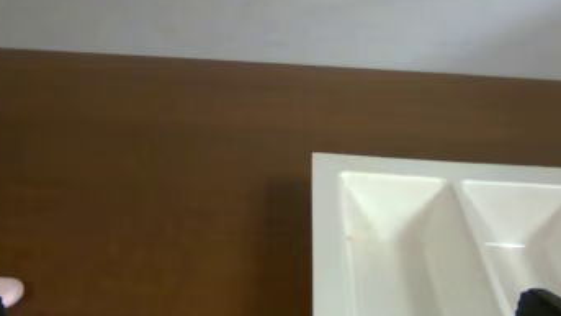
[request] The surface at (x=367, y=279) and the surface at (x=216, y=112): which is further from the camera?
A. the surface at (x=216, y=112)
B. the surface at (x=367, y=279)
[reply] A.
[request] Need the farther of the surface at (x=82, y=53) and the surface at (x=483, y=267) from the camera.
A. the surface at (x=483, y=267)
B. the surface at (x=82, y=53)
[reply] B.
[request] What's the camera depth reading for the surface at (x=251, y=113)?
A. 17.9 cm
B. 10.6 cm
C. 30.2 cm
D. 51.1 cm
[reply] D.
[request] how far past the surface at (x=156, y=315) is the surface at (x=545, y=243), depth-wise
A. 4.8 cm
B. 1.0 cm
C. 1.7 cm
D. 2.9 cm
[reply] A.
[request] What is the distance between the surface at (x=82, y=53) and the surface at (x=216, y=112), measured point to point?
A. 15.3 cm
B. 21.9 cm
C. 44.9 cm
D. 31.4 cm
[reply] B.
